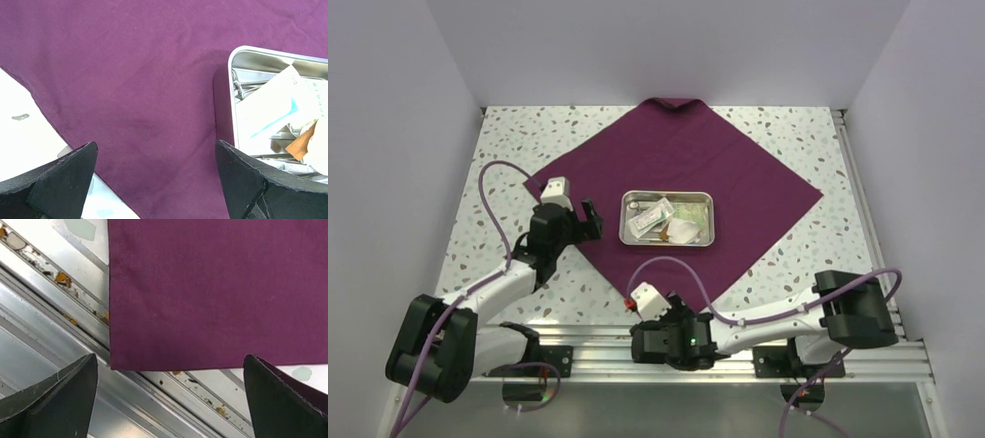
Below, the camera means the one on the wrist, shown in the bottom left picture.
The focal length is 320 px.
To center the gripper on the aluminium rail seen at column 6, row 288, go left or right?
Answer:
left
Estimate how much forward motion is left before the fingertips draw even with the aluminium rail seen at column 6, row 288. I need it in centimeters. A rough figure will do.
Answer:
3
